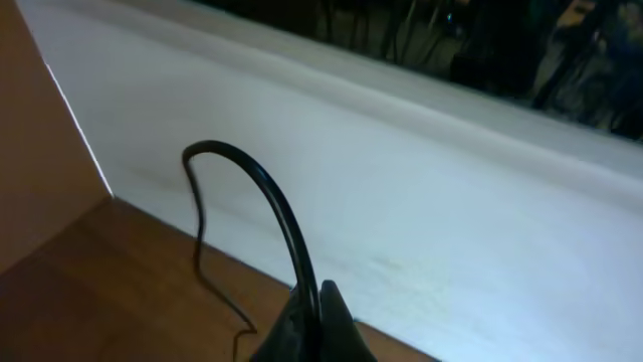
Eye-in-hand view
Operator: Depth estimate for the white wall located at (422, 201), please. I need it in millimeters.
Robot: The depth is 326 millimeters.
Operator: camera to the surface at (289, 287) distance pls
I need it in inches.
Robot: Roughly 21.6 inches.
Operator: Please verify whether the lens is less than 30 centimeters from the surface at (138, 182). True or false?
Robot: False.
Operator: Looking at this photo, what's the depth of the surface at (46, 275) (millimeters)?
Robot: I'd say 504 millimeters.
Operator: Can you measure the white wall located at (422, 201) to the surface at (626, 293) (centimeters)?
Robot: Just about 19.7 centimeters.
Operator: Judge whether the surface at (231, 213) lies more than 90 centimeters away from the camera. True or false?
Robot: False.
